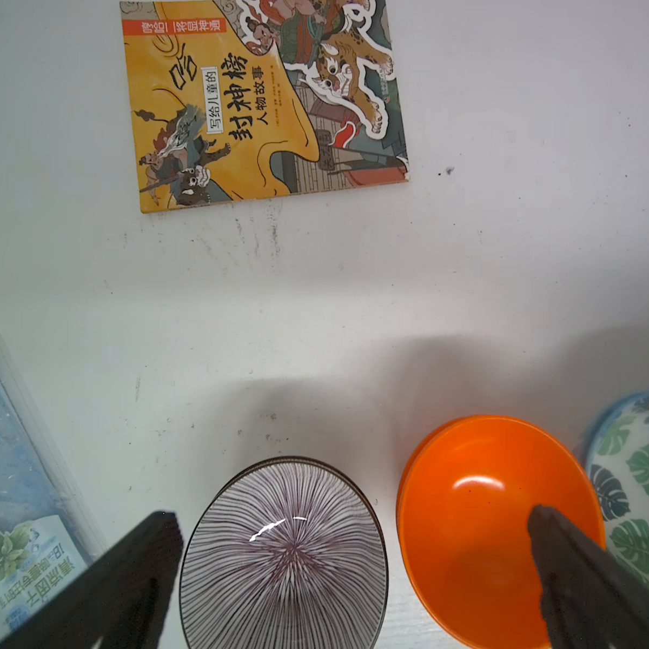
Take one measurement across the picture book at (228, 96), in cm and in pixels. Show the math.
Physical size ≈ 23.0 cm
Edges: (130, 107), (396, 79)
Size in pixels = sqrt((396 - 130)^2 + (107 - 79)^2) = 267 px
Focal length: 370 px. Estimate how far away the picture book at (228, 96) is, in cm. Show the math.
Distance from the camera = focal length * physical size / size in pixels = 370 * 23.0 / 267 = 31.9 cm
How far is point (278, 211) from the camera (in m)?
0.311
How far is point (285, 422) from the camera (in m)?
0.282
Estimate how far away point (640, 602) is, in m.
0.063
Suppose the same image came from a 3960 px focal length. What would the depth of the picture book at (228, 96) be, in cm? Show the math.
Distance from the camera = focal length * physical size / size in pixels = 3960 * 23.0 / 267 = 341.1 cm
